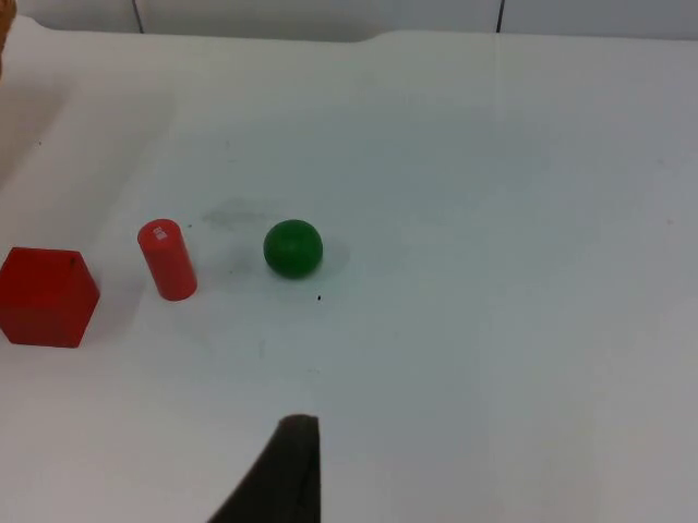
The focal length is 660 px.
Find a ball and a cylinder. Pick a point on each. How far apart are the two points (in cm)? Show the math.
Ball: pixel (293, 246), depth ~ 48.7 cm
Cylinder: pixel (167, 259), depth ~ 46.4 cm
Offset in the image plane ~ 8.7 cm
Depth offset = 48.7 - 46.4 = 2.3 cm
Total distance = sqrt(offset in the image plane**2 + depth offset**2) = sqrt(8.7**2 + 2.3**2) = 9.0 cm
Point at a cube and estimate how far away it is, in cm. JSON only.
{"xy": [45, 296], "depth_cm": 44.2}
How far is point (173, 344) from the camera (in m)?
0.47
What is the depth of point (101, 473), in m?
0.41
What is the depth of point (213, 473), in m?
0.41
